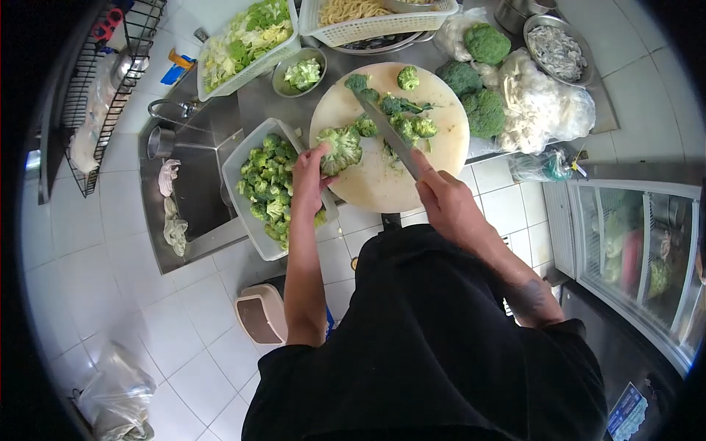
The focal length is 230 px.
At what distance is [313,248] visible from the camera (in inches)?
15.92

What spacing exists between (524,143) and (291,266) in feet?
2.003

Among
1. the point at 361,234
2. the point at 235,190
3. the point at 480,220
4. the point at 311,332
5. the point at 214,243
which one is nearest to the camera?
the point at 480,220

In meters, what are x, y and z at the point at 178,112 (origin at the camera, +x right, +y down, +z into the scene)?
(-0.800, -0.474, 0.594)

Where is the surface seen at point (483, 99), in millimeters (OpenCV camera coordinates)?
(258, -292, 416)

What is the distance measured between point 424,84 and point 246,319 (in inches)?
49.23

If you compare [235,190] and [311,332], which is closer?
[311,332]

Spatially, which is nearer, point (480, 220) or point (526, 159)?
point (480, 220)

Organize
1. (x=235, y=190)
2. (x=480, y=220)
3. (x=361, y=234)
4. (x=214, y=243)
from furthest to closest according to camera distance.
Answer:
1. (x=361, y=234)
2. (x=214, y=243)
3. (x=235, y=190)
4. (x=480, y=220)

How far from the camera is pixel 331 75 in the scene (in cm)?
63.5

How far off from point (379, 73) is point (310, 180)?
314mm

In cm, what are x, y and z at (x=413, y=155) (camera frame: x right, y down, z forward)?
(6.2, -10.4, 32.0)

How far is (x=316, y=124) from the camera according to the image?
48.7 cm

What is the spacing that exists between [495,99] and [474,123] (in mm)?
86

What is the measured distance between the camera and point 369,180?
0.489 m

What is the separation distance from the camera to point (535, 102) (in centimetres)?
38.3

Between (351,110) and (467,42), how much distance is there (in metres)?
0.361

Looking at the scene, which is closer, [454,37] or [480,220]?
[480,220]

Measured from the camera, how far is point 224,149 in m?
1.042

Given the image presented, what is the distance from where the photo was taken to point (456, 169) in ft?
1.478

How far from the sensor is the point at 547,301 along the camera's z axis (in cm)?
27.5

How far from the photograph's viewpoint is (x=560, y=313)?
270mm

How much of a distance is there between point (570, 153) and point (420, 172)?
0.761 m
